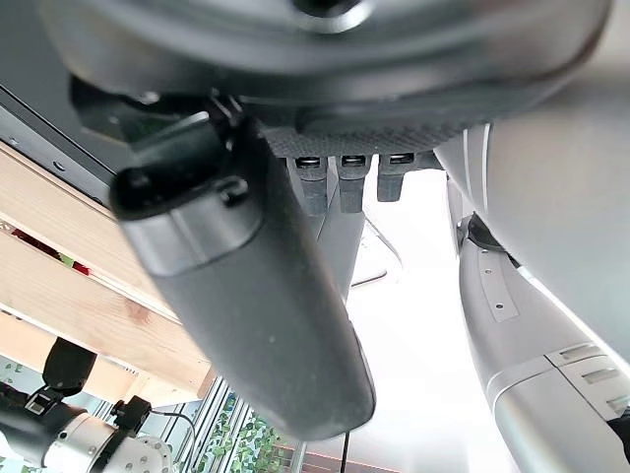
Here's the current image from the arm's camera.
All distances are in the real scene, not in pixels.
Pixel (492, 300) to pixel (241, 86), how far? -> 0.346 m
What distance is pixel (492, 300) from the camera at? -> 0.319 m
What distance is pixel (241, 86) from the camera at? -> 0.052 m
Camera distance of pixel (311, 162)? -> 0.133 m
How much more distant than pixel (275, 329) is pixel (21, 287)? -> 0.233 m
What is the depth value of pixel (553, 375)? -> 0.242 m
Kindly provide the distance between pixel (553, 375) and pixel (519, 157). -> 0.228 m
